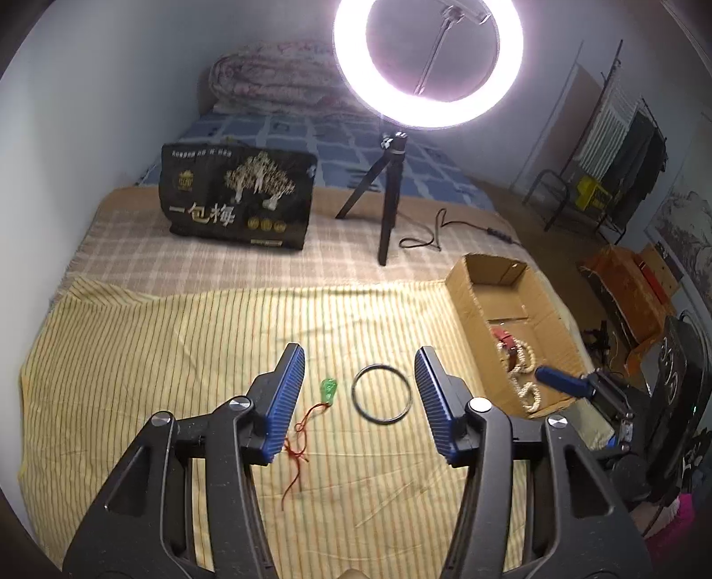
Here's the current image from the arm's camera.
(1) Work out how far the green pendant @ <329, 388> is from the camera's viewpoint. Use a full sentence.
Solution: From where the picture was taken, the green pendant @ <329, 388> is about 0.284 metres away.
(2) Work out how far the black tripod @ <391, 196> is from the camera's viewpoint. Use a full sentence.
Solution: From where the picture was taken, the black tripod @ <391, 196> is about 0.394 metres away.
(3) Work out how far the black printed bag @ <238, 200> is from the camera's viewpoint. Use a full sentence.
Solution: From where the picture was taken, the black printed bag @ <238, 200> is about 0.344 metres away.
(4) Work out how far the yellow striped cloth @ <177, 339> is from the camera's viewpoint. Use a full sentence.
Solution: From where the picture was taken, the yellow striped cloth @ <177, 339> is about 0.268 metres away.
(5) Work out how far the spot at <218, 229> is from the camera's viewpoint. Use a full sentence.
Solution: From where the picture was taken, the spot at <218, 229> is about 0.364 metres away.
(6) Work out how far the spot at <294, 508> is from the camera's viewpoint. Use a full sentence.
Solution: From where the picture was taken, the spot at <294, 508> is about 0.194 metres away.
